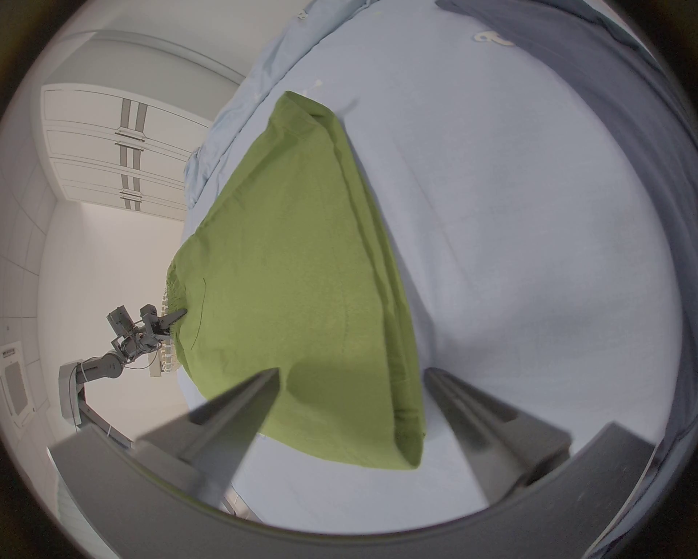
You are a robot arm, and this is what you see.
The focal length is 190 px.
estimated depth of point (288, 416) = 0.124 metres
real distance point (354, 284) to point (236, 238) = 0.175 metres
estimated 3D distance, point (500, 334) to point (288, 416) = 0.151 metres
